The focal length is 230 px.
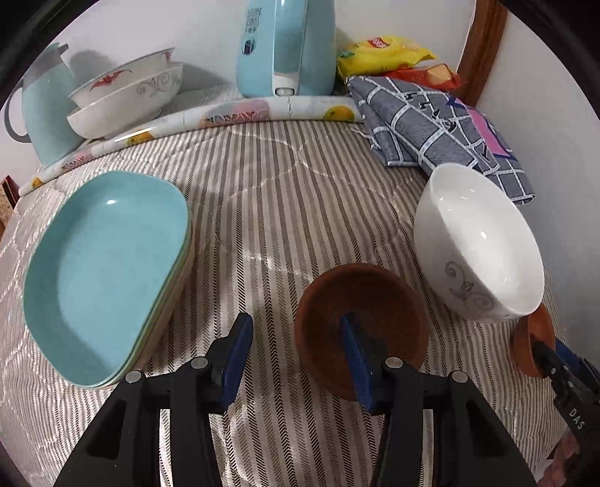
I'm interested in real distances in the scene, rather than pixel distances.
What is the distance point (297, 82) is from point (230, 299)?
0.858 feet

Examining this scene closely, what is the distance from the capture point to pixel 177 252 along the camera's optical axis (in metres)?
0.104

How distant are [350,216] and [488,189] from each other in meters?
0.127

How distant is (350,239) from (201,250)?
10.5cm

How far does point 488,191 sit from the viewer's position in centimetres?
13.7

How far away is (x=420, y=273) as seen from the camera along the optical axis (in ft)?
0.507

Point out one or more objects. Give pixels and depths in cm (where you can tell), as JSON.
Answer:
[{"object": "teal jug", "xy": [45, 109]}, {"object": "striped quilt", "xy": [263, 180], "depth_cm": 18.7}, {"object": "large white bowl", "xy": [476, 247], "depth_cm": 14.6}, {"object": "blue kettle", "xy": [285, 45]}]

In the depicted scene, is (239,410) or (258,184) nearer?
(239,410)

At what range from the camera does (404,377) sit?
0.065m

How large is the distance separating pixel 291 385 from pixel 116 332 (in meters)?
0.115

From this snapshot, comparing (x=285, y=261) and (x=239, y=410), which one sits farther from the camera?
(x=285, y=261)

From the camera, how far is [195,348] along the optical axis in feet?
0.390

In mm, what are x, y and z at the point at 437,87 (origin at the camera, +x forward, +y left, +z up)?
(206, -198, 243)

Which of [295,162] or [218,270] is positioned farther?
[295,162]

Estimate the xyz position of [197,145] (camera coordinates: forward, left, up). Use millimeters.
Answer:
(209, 106, 123)

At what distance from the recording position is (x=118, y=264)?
128 mm

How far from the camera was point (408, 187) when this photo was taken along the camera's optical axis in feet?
0.655

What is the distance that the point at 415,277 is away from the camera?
0.500 feet
